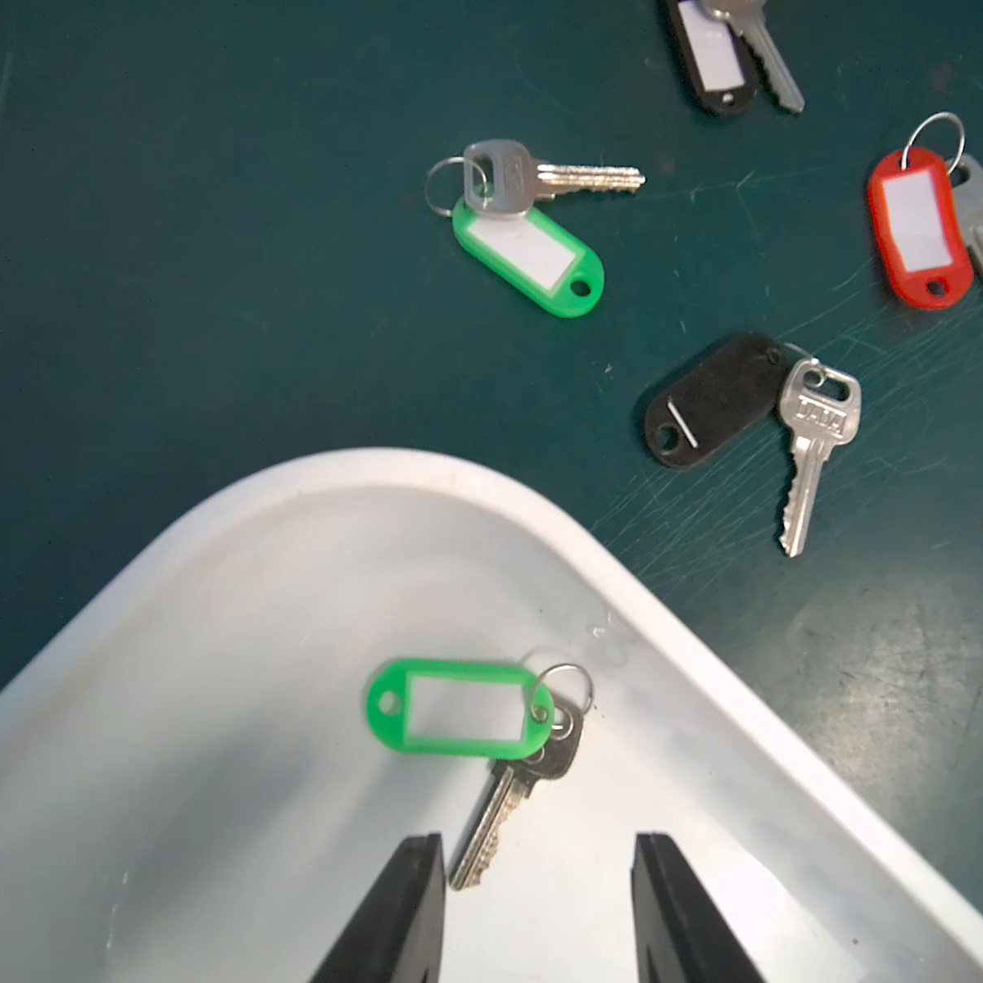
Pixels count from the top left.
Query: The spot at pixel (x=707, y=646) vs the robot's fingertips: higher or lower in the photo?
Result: higher
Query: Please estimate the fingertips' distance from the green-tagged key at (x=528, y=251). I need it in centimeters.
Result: 13.4 centimeters
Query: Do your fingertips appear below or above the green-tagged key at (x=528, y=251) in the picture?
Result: below
